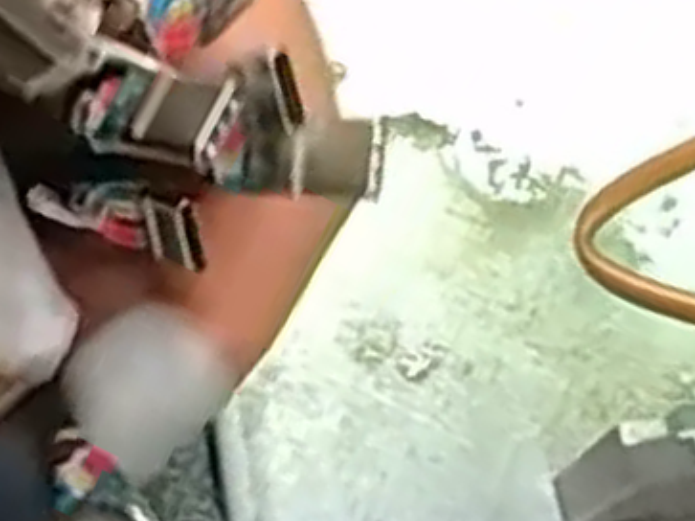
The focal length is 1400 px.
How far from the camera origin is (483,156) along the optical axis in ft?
0.88

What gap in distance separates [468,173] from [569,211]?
0.02 meters

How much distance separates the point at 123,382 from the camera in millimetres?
152

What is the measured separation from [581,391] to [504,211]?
0.118 ft

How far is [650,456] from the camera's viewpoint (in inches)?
8.37

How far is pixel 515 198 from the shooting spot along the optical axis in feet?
0.88

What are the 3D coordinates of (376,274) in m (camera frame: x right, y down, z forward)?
(0.005, 0.003, 0.257)

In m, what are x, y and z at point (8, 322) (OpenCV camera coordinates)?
(-0.036, 0.007, 0.146)

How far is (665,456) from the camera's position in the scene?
21.2cm

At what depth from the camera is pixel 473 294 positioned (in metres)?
0.26

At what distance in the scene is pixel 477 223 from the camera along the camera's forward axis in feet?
0.87

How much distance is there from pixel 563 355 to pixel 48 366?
5.13 inches

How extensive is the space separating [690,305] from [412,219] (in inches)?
3.38

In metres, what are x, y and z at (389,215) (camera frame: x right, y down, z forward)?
(0.007, -0.008, 0.262)

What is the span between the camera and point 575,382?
0.26 metres

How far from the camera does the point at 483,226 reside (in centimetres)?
26.4

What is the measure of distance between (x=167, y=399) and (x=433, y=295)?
0.363 feet
